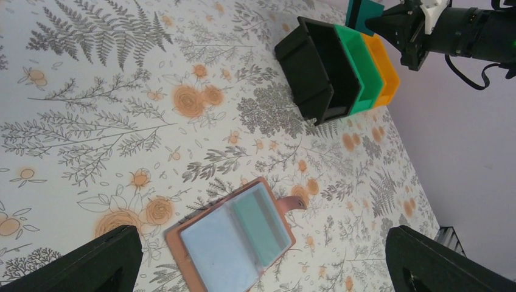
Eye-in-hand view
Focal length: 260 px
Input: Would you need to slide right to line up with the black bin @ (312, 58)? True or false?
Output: true
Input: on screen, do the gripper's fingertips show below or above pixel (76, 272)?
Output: above
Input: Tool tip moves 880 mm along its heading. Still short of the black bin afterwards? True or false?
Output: false
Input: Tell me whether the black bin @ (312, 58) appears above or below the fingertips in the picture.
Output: above
